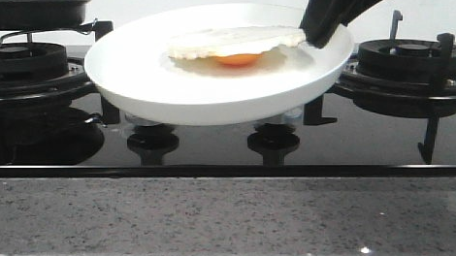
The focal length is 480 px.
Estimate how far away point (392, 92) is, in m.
0.46
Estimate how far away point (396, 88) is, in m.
0.45
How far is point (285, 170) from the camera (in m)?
0.31
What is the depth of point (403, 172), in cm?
30.9
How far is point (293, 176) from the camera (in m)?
0.31
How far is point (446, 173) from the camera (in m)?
0.31
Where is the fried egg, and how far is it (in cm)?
(232, 46), 30.4 cm
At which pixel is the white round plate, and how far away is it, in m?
(128, 56), 0.376 m
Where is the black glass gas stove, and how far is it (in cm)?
(413, 107), 44.4 cm
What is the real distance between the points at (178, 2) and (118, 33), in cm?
42.0
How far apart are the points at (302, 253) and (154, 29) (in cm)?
24.8
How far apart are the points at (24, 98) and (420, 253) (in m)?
0.38
